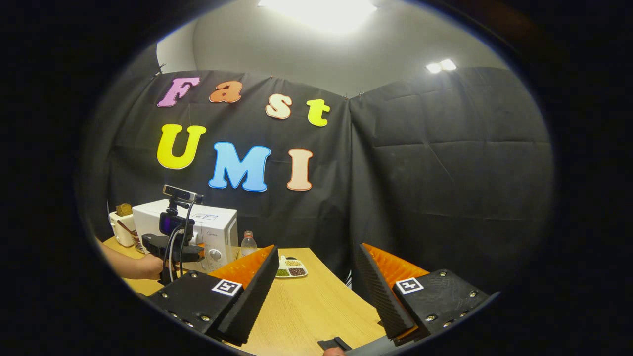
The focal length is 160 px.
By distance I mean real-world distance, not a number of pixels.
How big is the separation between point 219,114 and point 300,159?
668 mm

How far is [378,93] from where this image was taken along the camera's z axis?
2.966 ft

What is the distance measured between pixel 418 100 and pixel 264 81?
1.089 m

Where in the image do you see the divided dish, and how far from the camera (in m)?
(292, 269), 0.593 m

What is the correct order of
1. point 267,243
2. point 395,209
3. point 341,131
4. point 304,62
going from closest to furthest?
point 395,209 < point 267,243 < point 341,131 < point 304,62

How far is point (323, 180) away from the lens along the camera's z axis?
1067 millimetres

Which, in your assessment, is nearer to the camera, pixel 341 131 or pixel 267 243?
pixel 267 243

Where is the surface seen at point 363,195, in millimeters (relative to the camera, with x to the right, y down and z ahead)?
(278, 94, 921)

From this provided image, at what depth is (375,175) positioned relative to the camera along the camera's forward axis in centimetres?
90.4

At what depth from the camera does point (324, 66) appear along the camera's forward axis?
145.8cm

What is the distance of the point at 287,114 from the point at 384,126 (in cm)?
65.5

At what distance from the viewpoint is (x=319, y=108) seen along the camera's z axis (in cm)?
112.6

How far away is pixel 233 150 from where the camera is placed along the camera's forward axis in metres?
0.859

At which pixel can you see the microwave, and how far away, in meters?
(217, 225), 0.429 meters

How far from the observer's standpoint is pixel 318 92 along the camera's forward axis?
114.9cm

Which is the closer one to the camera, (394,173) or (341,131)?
(394,173)

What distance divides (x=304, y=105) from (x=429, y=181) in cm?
101.8

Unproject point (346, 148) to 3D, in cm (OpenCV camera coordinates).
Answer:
(21.8, -27.6, 111.7)

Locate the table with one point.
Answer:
(306, 306)

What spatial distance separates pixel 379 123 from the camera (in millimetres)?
865
